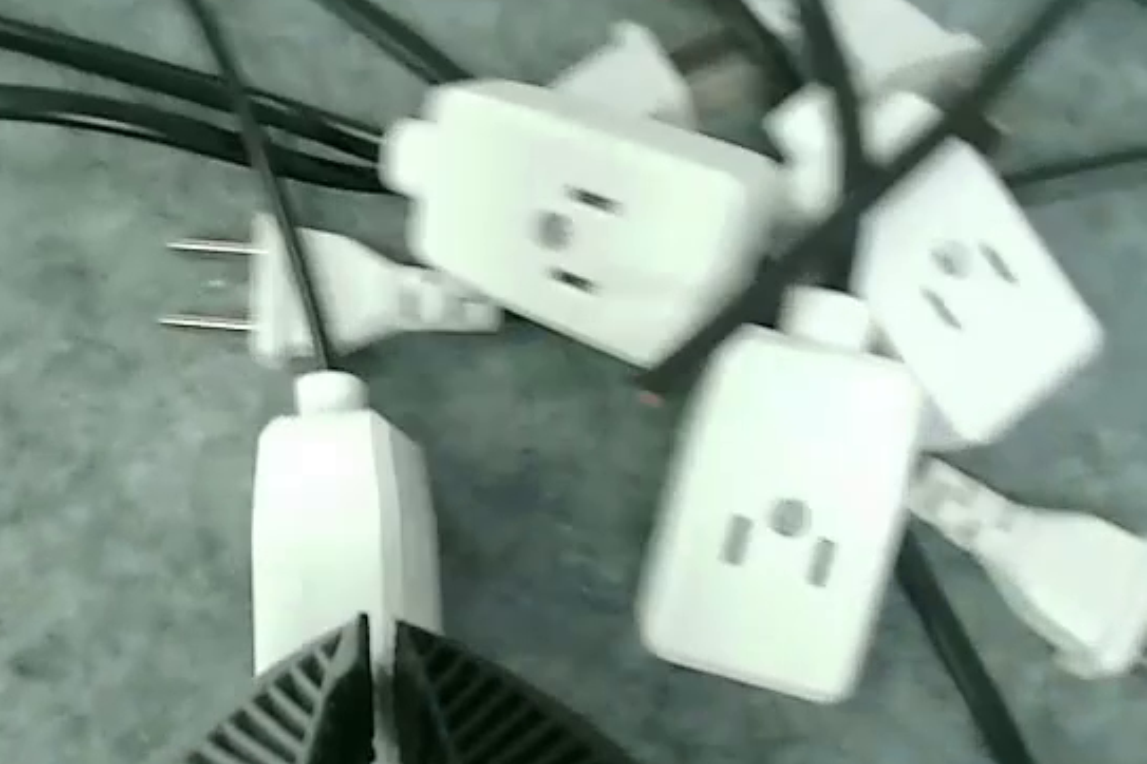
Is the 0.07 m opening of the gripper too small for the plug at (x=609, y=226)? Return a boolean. false
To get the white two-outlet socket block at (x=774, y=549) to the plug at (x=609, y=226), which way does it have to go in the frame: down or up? up
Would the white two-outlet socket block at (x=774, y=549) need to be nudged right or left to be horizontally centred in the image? left
